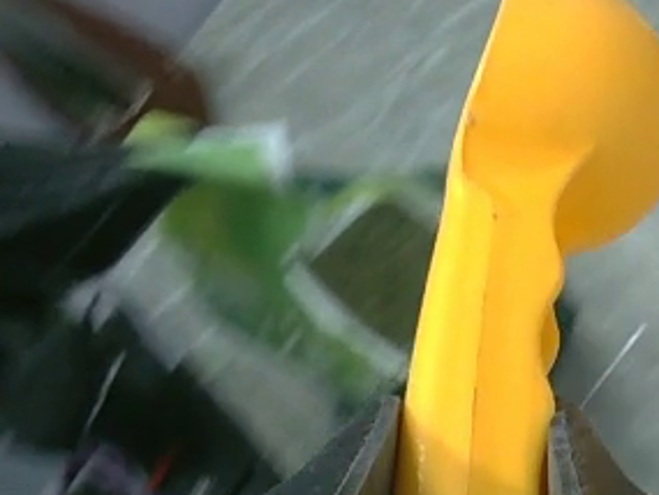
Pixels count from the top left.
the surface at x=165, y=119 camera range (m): 0.747
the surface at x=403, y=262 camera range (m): 0.384
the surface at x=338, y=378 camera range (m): 0.419
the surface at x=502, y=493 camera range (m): 0.118
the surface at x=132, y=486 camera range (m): 0.657
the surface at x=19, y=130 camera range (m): 0.850
